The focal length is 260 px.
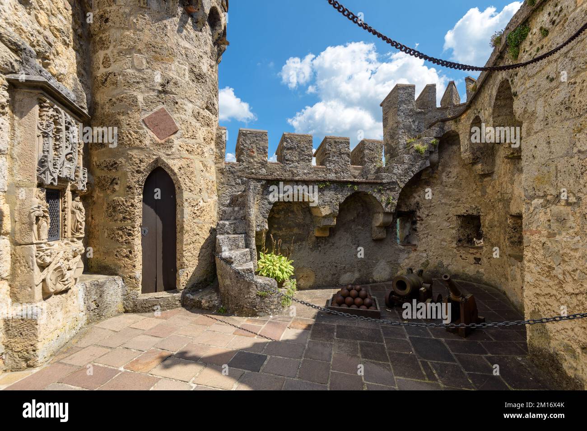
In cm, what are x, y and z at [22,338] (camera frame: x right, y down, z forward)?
(-282, 128, 268)

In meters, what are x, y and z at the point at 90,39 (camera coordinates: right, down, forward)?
(-3.34, -2.89, 4.24)

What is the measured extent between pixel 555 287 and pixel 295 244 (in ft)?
14.6

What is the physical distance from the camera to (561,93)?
2555mm

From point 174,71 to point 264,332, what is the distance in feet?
14.6

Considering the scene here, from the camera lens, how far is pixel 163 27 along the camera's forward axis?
4246mm

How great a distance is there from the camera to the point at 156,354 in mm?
2945

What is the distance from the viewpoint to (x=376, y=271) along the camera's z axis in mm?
6602

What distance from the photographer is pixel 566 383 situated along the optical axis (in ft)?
8.16

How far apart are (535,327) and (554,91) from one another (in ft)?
8.51

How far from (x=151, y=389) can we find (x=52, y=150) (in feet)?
9.45

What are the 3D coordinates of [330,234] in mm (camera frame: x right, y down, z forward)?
(911, 458, 6375)

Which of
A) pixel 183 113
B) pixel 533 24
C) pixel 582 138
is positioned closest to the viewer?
pixel 582 138

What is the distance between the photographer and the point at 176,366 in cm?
272

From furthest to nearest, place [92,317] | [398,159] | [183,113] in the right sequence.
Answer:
[398,159] → [183,113] → [92,317]

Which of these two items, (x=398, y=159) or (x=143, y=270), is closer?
(x=143, y=270)

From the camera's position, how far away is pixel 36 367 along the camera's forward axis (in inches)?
105

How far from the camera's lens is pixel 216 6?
196 inches

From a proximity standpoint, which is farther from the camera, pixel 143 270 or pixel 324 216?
pixel 324 216

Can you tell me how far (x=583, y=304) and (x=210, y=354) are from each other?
3753 mm

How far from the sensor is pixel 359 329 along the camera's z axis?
3.86m

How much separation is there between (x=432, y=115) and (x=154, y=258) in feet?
32.5
